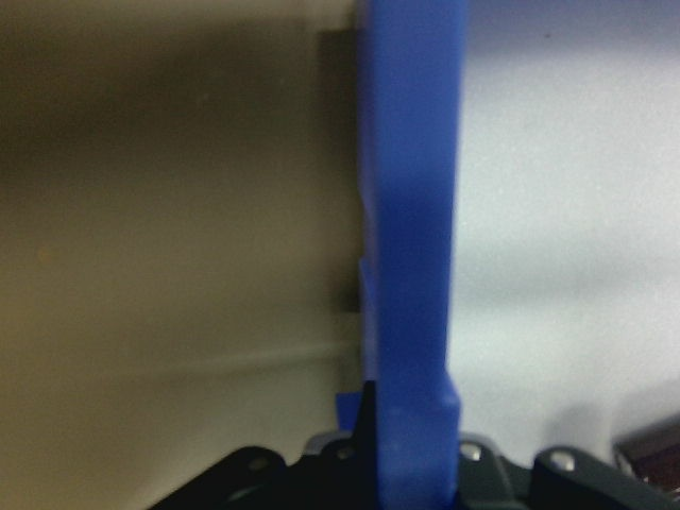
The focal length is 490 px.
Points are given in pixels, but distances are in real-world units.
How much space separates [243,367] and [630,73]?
0.257m

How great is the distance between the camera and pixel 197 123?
0.235 m

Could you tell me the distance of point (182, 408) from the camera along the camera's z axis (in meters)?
0.277

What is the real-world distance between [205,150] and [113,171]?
0.149 feet

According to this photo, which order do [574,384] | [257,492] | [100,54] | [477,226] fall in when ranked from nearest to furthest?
[257,492] → [100,54] → [477,226] → [574,384]

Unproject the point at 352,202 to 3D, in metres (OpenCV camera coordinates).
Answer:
(0.004, -0.028, 0.254)

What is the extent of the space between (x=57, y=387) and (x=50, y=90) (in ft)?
0.505

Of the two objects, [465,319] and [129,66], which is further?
[465,319]

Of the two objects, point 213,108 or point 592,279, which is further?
point 592,279

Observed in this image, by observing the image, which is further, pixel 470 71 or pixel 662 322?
pixel 662 322

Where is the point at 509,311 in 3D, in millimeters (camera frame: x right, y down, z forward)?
(96, 33, 285)

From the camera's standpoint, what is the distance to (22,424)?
269 millimetres

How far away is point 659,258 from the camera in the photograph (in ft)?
0.931

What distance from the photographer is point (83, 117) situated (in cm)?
22.9

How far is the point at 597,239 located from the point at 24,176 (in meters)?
0.299

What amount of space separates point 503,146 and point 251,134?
5.10 inches

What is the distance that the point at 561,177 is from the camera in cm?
26.5

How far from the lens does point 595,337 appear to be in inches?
11.61

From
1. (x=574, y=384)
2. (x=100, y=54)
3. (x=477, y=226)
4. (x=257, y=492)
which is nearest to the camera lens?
(x=257, y=492)

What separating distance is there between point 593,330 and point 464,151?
137mm

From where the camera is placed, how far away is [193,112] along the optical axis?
0.233m

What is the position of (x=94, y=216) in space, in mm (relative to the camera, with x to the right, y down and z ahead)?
(-123, -19, 242)

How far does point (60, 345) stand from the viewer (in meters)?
0.259
